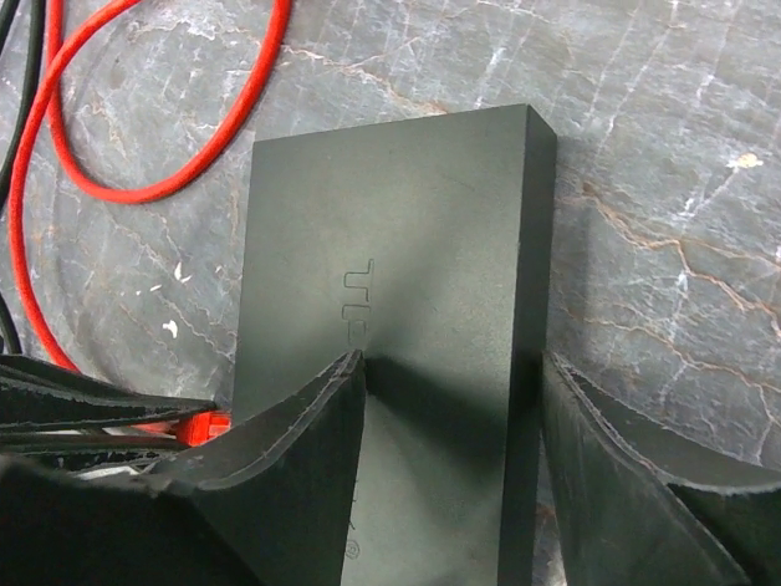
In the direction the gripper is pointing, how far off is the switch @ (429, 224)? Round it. 1 in
